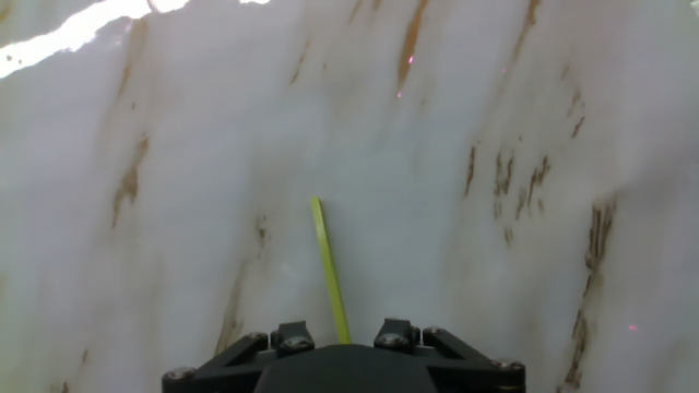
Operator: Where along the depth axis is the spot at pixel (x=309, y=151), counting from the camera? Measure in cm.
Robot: 28.4 cm.
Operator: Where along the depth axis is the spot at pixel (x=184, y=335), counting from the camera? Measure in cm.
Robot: 28.1 cm.
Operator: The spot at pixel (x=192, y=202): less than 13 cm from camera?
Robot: No.
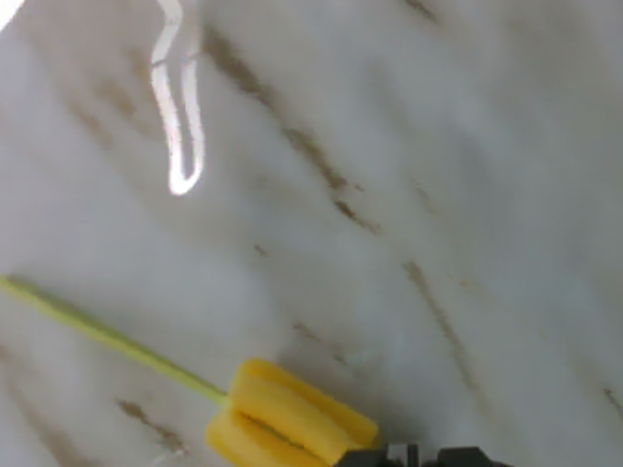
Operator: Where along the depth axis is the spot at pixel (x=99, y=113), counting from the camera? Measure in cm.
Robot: 41.3 cm.
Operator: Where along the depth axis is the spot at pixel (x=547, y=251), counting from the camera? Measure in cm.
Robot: 38.8 cm.
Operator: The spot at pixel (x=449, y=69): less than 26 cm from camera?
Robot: No.
